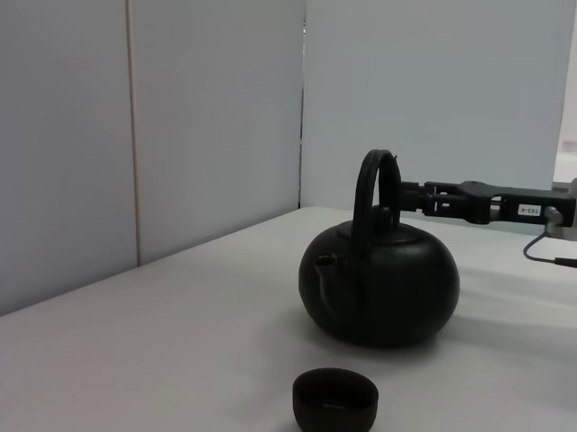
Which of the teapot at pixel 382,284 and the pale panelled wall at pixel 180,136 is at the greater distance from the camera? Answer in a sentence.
Of the teapot at pixel 382,284 and the pale panelled wall at pixel 180,136, the more distant from the viewpoint is the pale panelled wall.
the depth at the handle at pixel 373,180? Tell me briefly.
The handle at pixel 373,180 sits 42.3 centimetres from the camera.
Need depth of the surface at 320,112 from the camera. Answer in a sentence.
Looking through the camera, the surface at 320,112 is about 93.2 centimetres away.
